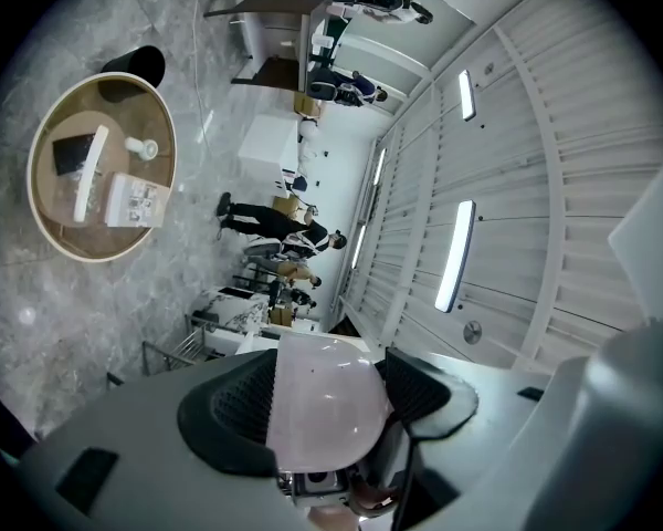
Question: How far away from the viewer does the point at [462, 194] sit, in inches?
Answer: About 72.0 in from the camera.

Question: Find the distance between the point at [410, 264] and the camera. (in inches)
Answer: 100.9 in or so.

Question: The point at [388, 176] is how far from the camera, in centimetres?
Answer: The depth is 412.3 cm.

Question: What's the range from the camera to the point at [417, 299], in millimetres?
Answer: That's 2355 mm.

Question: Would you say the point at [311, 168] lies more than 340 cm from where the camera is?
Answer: Yes.

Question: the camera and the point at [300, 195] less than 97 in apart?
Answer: No.

